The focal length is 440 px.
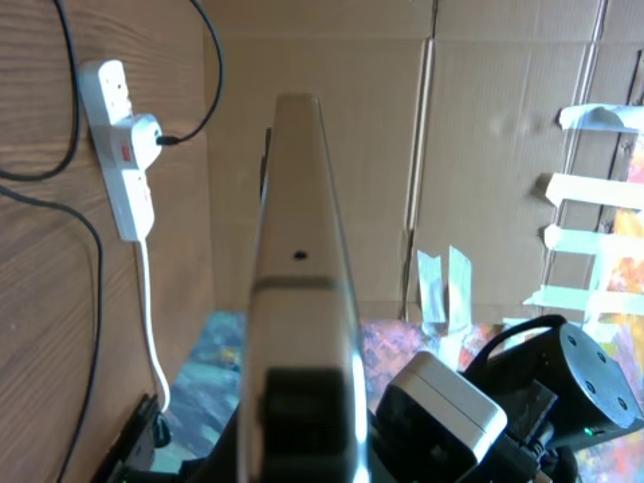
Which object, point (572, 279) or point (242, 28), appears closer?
point (242, 28)

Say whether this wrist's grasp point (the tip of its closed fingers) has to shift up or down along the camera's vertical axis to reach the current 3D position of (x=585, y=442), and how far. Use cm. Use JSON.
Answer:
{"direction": "down", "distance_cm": 7.2}

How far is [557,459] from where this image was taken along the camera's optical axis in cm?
26.8

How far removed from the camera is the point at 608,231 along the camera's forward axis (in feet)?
3.124

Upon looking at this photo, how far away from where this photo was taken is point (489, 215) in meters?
0.943

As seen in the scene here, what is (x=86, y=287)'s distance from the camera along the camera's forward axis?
44.1 centimetres

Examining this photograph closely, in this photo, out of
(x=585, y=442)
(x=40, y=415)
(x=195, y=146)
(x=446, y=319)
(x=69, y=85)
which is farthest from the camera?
(x=446, y=319)

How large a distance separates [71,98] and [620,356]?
3.986ft

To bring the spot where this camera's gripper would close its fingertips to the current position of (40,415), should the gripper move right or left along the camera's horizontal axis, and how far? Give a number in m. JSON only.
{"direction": "left", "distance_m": 0.245}

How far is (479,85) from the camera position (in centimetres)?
85.9

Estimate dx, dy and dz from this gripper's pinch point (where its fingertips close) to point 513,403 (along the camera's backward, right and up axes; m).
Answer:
(-0.127, 0.101, -0.047)

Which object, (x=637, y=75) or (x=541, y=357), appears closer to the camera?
(x=541, y=357)

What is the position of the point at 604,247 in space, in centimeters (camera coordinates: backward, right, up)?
(-96.5, 60.8, -1.3)

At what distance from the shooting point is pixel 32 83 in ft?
1.140

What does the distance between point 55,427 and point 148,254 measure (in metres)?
0.262

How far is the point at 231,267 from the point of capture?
98.7 centimetres

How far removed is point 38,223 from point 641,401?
52.18 inches

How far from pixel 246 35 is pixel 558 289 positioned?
2.819 feet

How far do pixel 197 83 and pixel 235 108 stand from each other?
0.095 metres

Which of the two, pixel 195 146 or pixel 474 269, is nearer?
pixel 195 146

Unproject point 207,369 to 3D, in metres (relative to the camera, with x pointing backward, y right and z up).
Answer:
(-1.075, -0.288, -0.320)

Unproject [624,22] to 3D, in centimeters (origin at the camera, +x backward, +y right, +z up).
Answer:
(-82.3, 55.5, 40.4)

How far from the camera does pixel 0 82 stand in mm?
312

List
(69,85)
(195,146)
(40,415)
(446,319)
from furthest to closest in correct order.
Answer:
(446,319), (195,146), (69,85), (40,415)

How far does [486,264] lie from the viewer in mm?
981

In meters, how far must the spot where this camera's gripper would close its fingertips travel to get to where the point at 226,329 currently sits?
0.987

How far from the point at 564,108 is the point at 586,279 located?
15.10 inches
